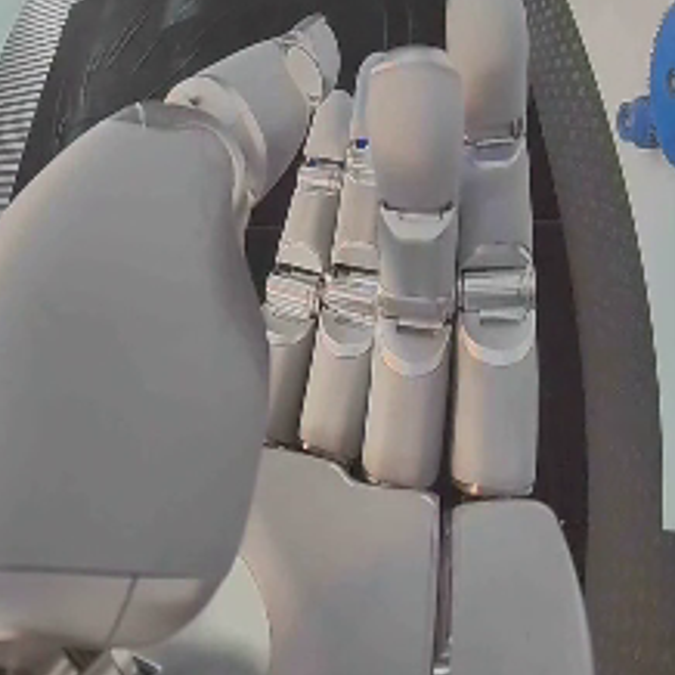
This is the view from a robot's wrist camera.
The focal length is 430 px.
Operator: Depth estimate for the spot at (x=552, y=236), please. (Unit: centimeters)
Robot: 75.7 cm
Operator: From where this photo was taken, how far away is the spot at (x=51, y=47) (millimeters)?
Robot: 948 mm
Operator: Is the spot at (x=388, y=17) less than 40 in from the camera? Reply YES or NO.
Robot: YES
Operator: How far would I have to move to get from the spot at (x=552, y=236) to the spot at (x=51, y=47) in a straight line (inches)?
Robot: 56.1 in
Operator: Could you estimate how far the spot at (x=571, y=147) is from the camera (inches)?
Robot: 10.9 in
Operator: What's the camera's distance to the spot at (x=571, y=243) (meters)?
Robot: 0.299 m
